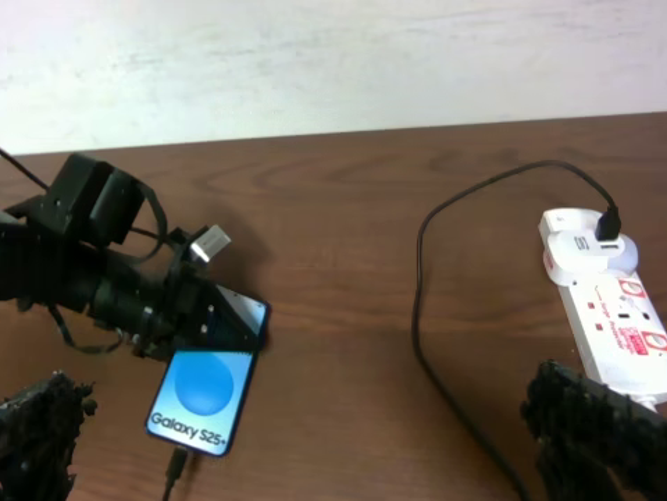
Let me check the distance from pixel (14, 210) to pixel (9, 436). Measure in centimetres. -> Around 33.6 cm.
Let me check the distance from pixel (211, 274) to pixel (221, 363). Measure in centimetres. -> Around 14.2 cm.
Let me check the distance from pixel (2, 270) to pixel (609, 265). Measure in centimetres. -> Around 48.4 cm.
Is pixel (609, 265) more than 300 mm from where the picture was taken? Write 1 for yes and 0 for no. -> 1
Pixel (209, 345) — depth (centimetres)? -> It's 41.2 cm away.
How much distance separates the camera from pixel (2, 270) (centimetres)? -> I'd estimate 28.5 cm.
